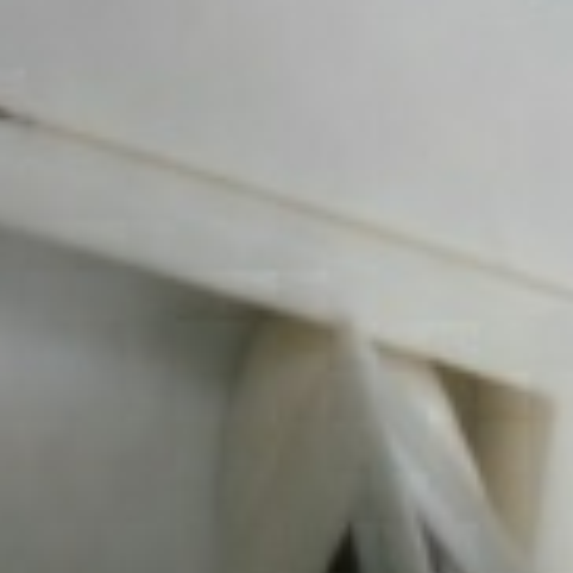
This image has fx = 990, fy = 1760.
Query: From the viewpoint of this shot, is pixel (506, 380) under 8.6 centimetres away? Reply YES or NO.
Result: NO
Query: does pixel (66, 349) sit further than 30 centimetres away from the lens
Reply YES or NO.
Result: NO
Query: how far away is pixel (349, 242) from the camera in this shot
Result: About 11.2 centimetres
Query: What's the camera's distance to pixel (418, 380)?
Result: About 11.6 centimetres
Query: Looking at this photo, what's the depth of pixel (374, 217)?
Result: About 11.2 centimetres
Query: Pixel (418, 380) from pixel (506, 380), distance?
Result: About 1.0 centimetres
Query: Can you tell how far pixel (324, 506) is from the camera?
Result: About 10.1 centimetres
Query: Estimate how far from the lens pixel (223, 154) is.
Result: About 10.9 centimetres
